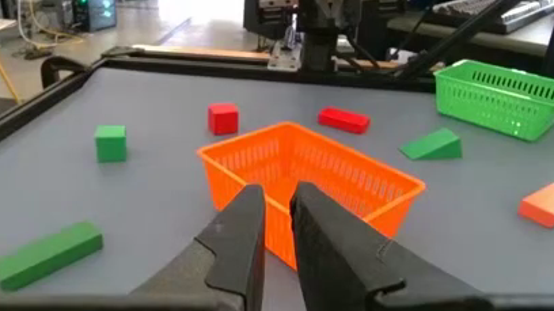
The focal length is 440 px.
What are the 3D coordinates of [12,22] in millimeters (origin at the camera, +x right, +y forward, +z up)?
(-2513, 3903, 1264)

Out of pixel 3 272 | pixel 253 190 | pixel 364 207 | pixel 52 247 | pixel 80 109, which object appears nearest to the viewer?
pixel 253 190

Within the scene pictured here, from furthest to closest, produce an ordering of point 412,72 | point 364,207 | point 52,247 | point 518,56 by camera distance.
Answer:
point 518,56
point 412,72
point 364,207
point 52,247

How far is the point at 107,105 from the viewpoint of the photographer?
593 mm

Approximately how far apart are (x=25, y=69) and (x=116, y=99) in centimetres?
317.5

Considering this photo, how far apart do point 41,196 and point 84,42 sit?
3.953 meters

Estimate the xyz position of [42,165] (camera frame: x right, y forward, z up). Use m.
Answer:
(-0.246, 0.442, -0.010)

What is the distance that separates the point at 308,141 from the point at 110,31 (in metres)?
4.382

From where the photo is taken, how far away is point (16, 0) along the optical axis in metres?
4.013

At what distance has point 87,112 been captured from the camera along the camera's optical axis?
57.0 cm

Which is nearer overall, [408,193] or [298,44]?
[408,193]

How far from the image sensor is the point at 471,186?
46.1cm

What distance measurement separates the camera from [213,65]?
73.4 centimetres

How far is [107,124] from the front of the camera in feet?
1.768

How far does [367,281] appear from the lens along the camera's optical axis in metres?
0.064

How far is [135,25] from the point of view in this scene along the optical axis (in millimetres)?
4534

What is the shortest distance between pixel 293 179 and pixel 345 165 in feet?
0.209

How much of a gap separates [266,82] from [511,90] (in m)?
0.360

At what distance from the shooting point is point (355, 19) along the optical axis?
517mm

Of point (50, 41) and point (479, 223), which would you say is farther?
point (50, 41)

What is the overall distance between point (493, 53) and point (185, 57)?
541 millimetres

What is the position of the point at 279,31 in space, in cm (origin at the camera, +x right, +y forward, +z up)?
(0.2, 55.6, 15.8)

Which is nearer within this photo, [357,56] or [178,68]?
[178,68]
